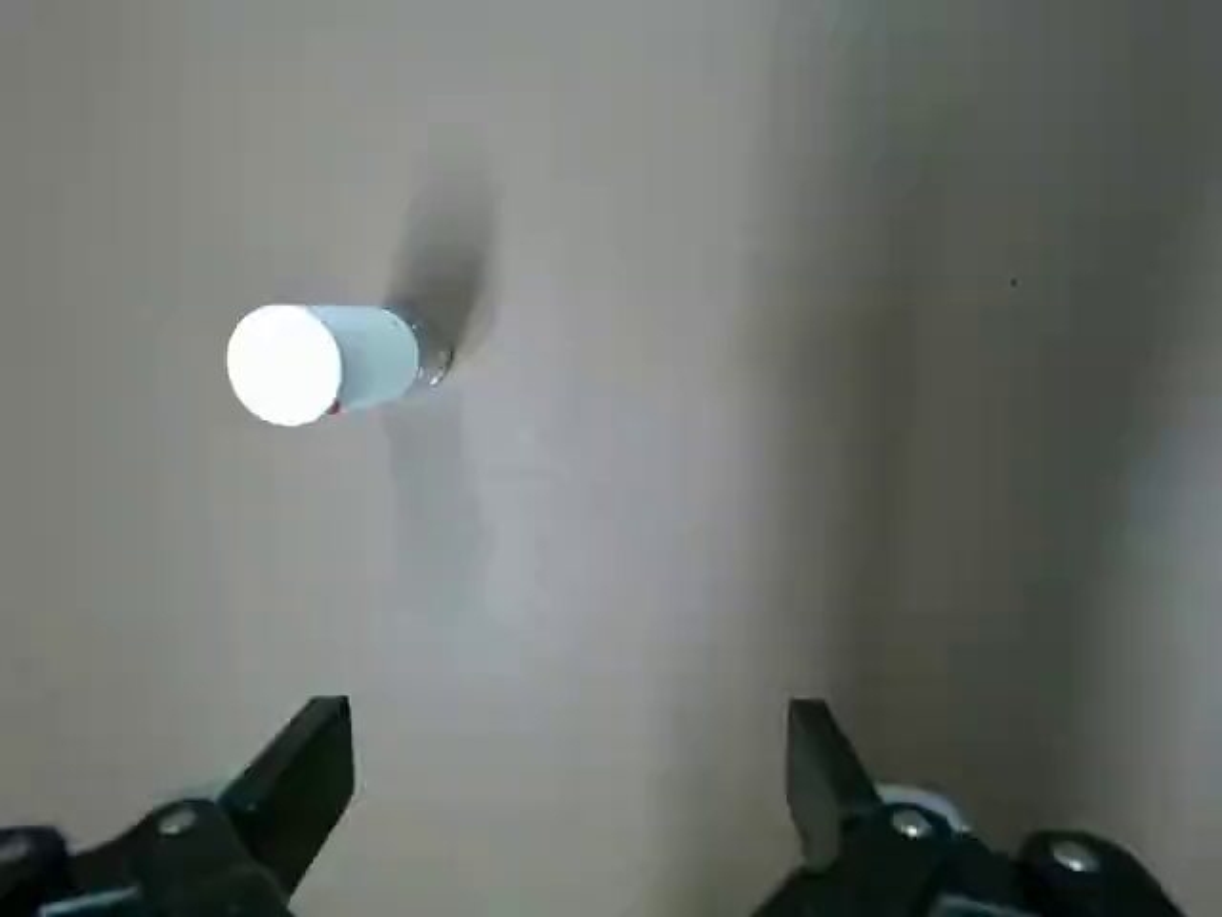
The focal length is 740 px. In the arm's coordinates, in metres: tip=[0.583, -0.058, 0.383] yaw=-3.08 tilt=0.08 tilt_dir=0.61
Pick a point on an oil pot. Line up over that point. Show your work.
Oil pot: pixel (319, 363)
Spot straight below the gripper: (647, 450)
Offset right in the image ≈ -0.153 m
Offset up in the image ≈ 0.068 m
Image right, in the arm's axes = (cos(yaw), sin(yaw)) = (cos(-3.08), sin(-3.08)) = (-0.998, -0.062)
Image up, in the arm's axes = (-sin(yaw), cos(yaw)) = (0.062, -0.998)
Move = offset right × image right + offset up × image up = -0.153 × (-0.998, -0.062) + 0.068 × (0.062, -0.998) = (0.157, -0.058) m
Target = tip + move = (0.583, -0.058) + (0.157, -0.058) = (0.740, -0.116) m
Distance to move = √(0.157² + (-0.058)²) = 0.167 m
Lined up to begin with (within 0.02 m)? 0.167 ≥ 0.02, so no
